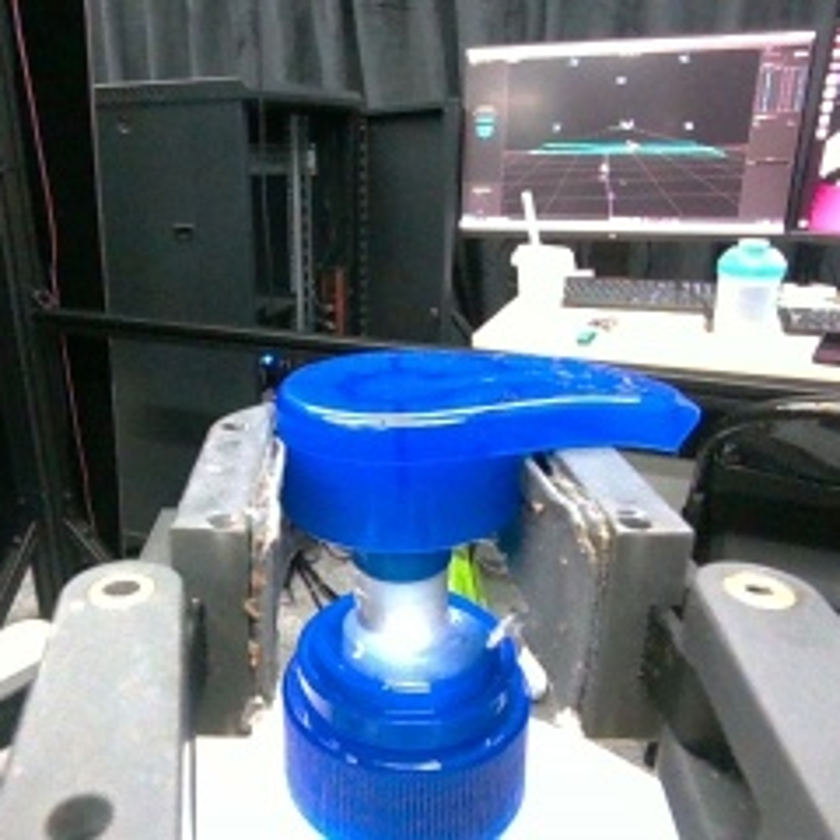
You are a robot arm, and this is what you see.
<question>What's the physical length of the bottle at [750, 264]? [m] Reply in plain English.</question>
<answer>The overall length of the bottle at [750, 264] works out to 0.130 metres.</answer>
